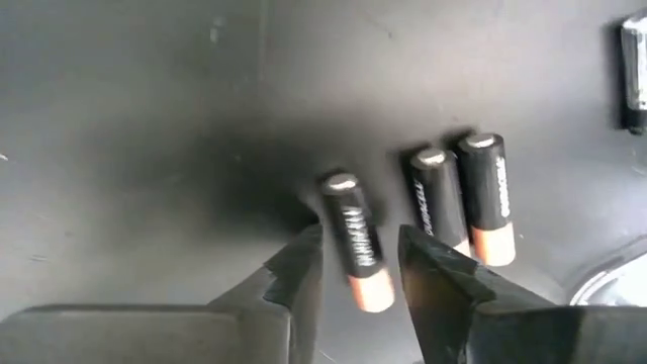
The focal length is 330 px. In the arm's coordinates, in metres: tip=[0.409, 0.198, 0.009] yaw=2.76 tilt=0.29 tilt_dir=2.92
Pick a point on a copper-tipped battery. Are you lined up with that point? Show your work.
Copper-tipped battery: pixel (356, 233)
Spot straight below the gripper: (359, 238)
Gap right in the image ≈ -0.002 m
Gap up in the image ≈ 0.003 m
Image right, in the arm's axes = (cos(yaw), sin(yaw)) = (cos(2.76), sin(2.76)) = (-0.928, 0.372)
Image up, in the arm's axes = (-sin(yaw), cos(yaw)) = (-0.372, -0.928)
Move = gap right × image right + gap up × image up = -0.002 × (-0.928, 0.372) + 0.003 × (-0.372, -0.928) = (0.001, -0.004) m
Target = tip + move = (0.409, 0.198) + (0.001, -0.004) = (0.410, 0.194) m
Length of the move = √(0.001² + (-0.004)²) = 0.004 m
Lined up (within 0.02 m)? 0.004 < 0.02, so yes
